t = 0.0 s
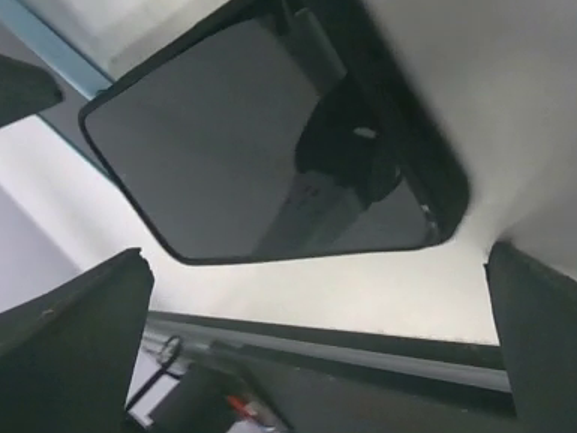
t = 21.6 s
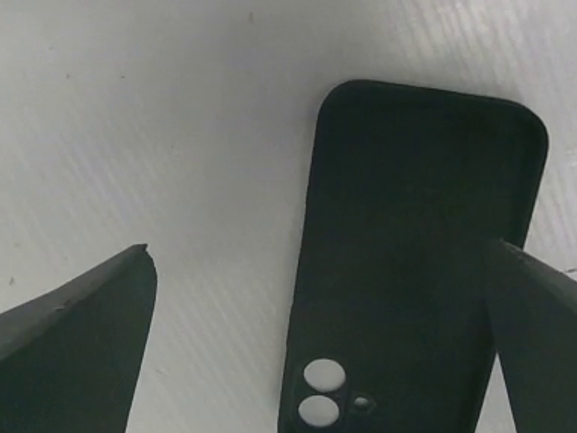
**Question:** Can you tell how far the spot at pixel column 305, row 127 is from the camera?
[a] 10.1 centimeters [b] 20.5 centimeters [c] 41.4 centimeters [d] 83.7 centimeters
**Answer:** b

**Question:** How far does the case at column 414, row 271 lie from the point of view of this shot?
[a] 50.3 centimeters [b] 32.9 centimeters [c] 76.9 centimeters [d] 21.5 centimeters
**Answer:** d

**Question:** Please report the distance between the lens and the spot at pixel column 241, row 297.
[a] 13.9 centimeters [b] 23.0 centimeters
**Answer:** b

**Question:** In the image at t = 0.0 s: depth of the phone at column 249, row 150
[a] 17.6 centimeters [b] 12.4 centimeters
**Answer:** a

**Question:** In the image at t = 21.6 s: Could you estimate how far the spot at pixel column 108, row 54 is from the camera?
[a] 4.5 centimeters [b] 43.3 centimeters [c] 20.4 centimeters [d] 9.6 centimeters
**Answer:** c

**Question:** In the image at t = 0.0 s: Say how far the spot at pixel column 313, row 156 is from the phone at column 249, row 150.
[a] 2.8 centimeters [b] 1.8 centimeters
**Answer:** a

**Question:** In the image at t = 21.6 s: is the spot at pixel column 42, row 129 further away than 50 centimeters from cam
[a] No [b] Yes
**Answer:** a

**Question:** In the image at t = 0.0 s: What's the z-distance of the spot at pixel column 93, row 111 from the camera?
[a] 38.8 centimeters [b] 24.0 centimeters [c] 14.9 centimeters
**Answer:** b

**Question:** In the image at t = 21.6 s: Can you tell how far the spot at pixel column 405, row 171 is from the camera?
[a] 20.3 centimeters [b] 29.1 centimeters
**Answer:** a

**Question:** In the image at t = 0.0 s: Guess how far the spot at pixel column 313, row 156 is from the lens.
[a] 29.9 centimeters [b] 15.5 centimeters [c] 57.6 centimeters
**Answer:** b

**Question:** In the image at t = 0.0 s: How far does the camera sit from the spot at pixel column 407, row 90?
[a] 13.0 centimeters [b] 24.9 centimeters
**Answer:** a

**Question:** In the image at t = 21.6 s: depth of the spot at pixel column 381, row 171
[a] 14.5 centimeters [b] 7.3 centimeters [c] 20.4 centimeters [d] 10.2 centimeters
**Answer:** c

